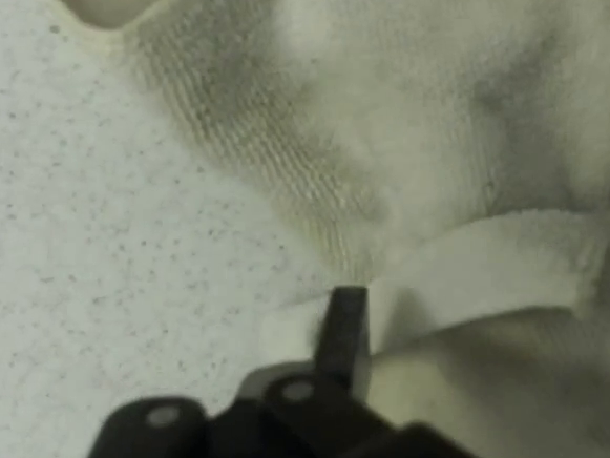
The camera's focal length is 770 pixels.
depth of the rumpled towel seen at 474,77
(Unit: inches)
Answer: 7.3 in.
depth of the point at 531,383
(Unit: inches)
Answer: 7.2 in.
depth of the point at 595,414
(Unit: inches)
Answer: 7.2 in.
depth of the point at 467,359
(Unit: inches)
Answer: 7.2 in.
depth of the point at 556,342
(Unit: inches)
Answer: 7.2 in.
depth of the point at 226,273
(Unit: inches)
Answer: 9.2 in.
